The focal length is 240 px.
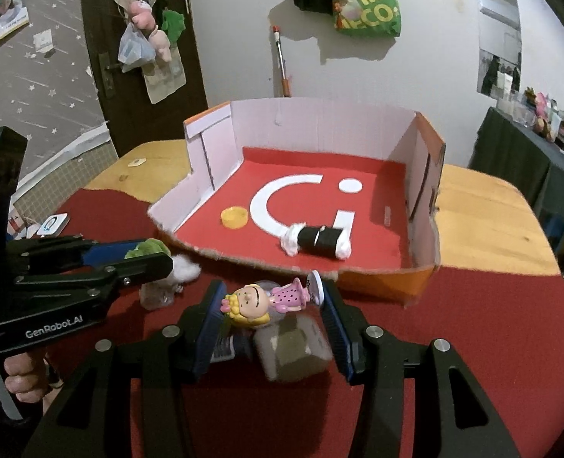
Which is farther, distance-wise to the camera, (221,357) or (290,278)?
(290,278)

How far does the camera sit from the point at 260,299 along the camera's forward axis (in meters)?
0.106

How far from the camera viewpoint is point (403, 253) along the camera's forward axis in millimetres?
210

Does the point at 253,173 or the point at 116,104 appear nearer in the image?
the point at 253,173

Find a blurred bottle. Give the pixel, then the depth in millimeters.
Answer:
(288,348), 146 millimeters

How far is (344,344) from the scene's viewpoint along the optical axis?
2.83 inches

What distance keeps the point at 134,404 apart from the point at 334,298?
18.3 centimetres

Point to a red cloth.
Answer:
[465,344]

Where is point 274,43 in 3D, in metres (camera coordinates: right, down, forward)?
(-0.030, -1.084, 1.070)

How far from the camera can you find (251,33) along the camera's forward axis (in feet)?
3.475

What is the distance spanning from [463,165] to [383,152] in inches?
50.39

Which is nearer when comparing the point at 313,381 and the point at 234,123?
the point at 313,381

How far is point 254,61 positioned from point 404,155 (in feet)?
4.421

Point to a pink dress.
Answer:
(288,296)

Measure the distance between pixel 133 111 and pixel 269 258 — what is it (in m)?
1.302

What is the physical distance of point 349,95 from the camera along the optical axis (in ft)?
3.744

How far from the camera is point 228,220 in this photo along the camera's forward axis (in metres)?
0.256

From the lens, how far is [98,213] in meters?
0.330

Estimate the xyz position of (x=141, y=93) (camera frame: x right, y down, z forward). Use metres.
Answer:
(-0.786, -0.766, 1.003)

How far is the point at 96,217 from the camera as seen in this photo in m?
0.321
